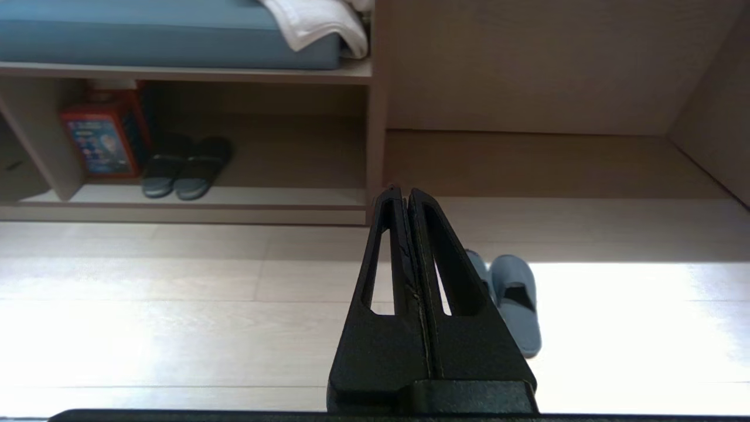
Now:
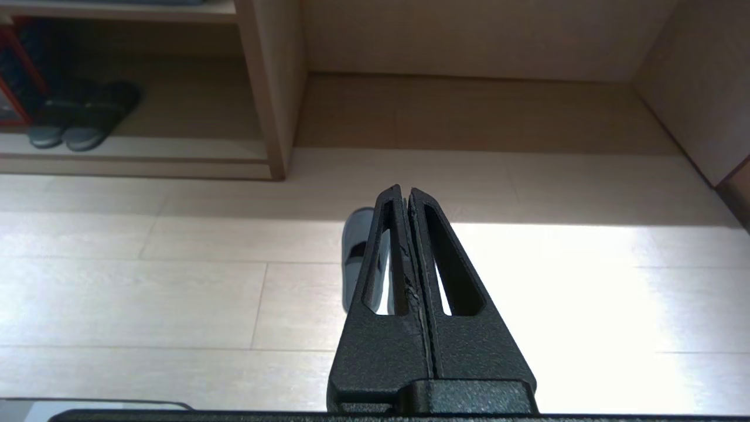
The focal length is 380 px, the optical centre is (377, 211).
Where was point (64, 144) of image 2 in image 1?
[174, 194]
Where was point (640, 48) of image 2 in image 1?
[675, 105]
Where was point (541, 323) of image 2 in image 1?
[650, 354]
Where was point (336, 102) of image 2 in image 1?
[407, 155]
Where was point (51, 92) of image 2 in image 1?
[156, 147]
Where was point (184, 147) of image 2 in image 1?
[286, 195]
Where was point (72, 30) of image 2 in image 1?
[168, 93]
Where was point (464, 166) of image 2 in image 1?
[538, 211]
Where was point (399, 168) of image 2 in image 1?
[480, 213]
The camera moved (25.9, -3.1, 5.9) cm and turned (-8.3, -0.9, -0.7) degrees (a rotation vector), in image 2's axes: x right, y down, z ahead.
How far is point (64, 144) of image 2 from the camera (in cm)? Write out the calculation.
Match in image 1: (174, 194)
Lens distortion: small
With the camera's turn undone = (174, 194) rotated by (8.3, 0.9, 0.7) degrees = (179, 136)
Disparity in x = 179 - 64 = 115 px
Pixels from centre = 179 - 377 = -198 px
Depth = (focal length * move right - pixels from centre * move ahead) / disparity = (380 * 25.9 - (-198) * 5.9) / 115 = (9842 - (-1168.2)) / 115 = 11010.2 / 115 = 95.7 cm
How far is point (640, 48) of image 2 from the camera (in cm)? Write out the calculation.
Match in image 1: (675, 105)
Lens distortion: small
With the camera's turn undone = (675, 105) rotated by (8.3, 0.9, 0.7) degrees = (703, 45)
Disparity in x = 703 - 640 = 63 px
Pixels from centre = 703 - 377 = 326 px
Depth = (focal length * move right - pixels from centre * move ahead) / disparity = (380 * 25.9 - 326 * 5.9) / 63 = (9842 - 1923.4) / 63 = 7918.6 / 63 = 125.7 cm
